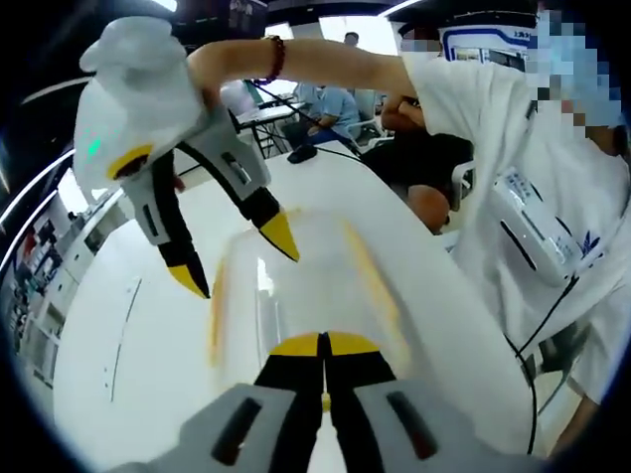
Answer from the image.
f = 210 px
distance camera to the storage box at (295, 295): 0.251 m
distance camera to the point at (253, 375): 0.181 m
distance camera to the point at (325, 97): 1.449 m
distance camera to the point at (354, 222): 0.330 m
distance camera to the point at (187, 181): 3.651 m
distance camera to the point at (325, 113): 1.508 m
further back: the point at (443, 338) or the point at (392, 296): the point at (392, 296)
